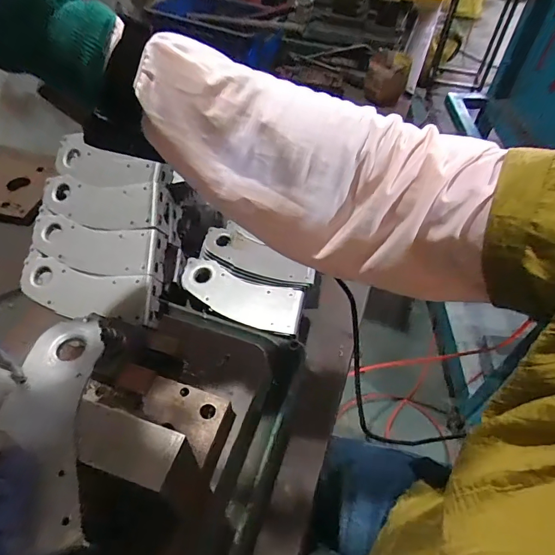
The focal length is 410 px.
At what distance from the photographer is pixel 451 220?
259 millimetres

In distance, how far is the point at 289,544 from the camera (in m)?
0.42

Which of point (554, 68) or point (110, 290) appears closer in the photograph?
point (110, 290)

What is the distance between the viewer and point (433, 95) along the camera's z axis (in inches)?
94.93

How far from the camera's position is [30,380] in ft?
1.02

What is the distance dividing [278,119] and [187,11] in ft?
3.53

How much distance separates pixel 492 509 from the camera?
0.26 meters

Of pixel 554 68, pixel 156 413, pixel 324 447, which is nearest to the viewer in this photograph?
pixel 156 413

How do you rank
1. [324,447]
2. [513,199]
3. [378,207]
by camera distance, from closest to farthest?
[513,199] < [378,207] < [324,447]

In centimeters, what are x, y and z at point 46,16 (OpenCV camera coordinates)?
(-13.1, -14.7, 23.1)

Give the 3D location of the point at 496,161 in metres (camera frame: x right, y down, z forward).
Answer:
(0.138, -0.073, 0.258)

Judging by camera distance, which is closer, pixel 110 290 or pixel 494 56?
pixel 110 290

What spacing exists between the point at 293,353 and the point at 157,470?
241 millimetres

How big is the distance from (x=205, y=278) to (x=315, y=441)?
0.26 meters

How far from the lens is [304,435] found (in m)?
0.48

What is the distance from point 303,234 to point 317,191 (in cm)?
3.6

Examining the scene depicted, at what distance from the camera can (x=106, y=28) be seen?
0.25m

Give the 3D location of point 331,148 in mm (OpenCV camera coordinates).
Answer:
(36, -86, 272)

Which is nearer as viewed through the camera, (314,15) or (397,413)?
(314,15)

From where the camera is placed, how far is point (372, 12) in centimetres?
103.7

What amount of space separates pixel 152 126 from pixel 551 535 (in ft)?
1.09

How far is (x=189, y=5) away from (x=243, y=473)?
1198 mm

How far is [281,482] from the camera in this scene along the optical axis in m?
0.45
